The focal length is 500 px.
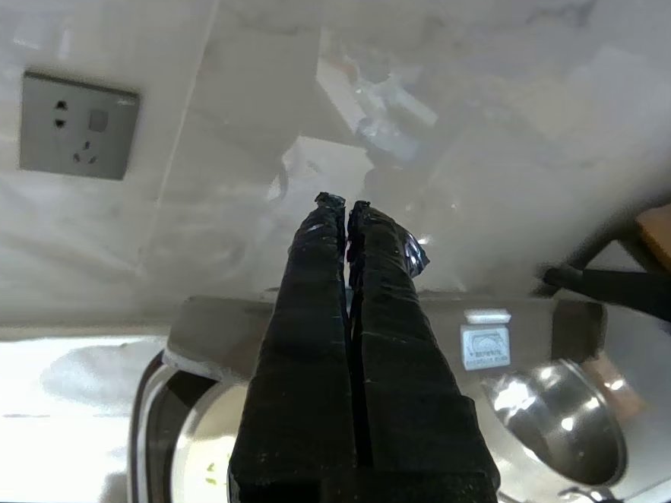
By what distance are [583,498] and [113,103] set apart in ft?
2.462

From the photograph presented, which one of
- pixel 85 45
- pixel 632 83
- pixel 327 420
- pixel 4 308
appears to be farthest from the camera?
pixel 632 83

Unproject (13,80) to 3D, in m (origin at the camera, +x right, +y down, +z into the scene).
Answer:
(-0.252, -0.134, 0.367)

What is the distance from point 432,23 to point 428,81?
0.062 metres

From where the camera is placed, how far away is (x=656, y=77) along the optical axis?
0.662 metres

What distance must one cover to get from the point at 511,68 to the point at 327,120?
0.216 m

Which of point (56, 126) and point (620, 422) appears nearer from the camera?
point (56, 126)

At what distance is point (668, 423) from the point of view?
2.412ft

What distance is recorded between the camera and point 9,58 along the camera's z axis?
35.7cm

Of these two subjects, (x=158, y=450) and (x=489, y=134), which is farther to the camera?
(x=489, y=134)

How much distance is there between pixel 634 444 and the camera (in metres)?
0.768

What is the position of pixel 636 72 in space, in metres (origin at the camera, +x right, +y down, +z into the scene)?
(0.370, -0.221, 0.641)

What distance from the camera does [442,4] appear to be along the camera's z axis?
18.58 inches

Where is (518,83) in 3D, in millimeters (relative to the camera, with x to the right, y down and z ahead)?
(206, -191, 580)

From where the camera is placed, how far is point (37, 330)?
561 millimetres

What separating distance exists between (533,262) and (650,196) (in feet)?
0.716

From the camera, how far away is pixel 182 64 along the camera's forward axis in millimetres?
414

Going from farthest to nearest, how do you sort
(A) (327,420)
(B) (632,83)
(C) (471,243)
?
(C) (471,243)
(B) (632,83)
(A) (327,420)

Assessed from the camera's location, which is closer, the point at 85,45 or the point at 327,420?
the point at 327,420

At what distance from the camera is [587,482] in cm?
72.5

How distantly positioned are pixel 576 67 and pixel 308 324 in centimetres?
61.3

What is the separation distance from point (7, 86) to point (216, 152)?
0.185m

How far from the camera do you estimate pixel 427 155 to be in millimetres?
607
